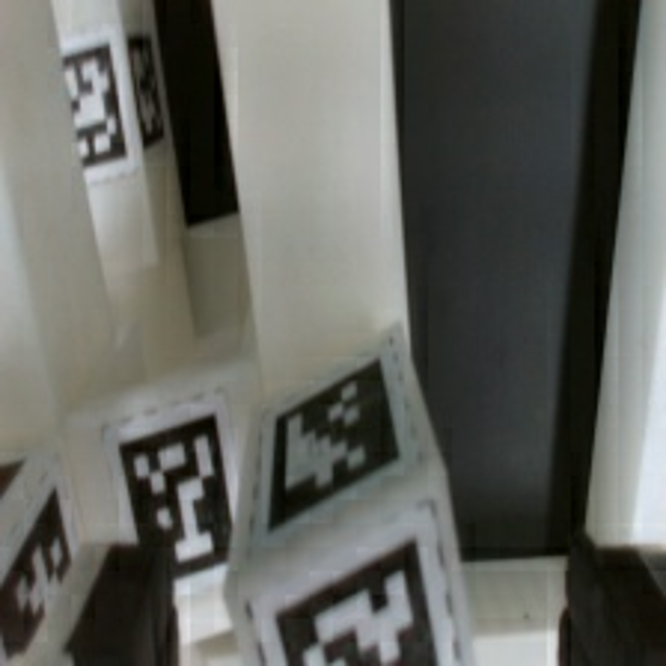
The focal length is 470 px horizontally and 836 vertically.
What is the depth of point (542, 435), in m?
0.211
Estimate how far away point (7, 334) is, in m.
0.084
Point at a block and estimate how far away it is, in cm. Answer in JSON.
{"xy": [346, 551], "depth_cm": 5.9}
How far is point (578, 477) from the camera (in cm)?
21.7
